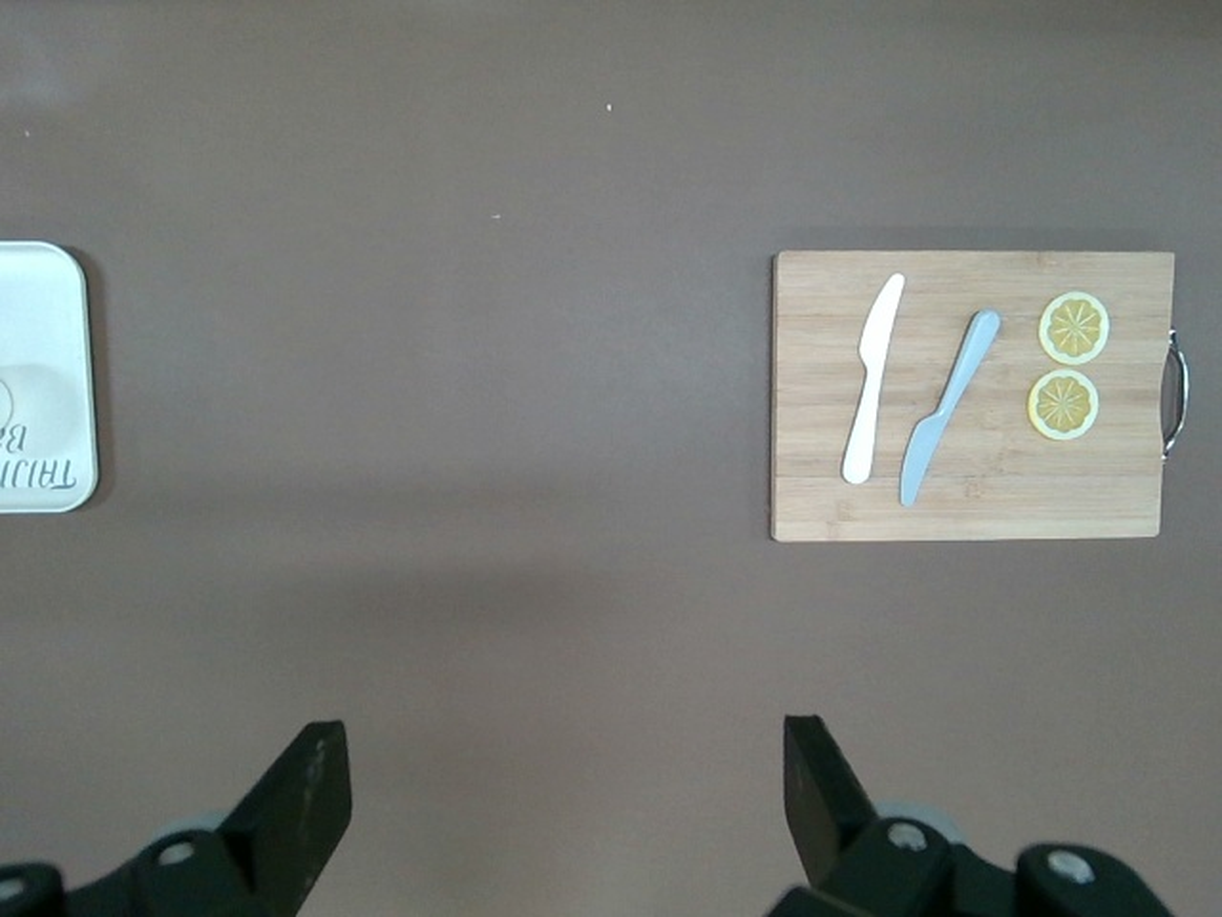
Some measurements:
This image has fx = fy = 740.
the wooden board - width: 0.322 m
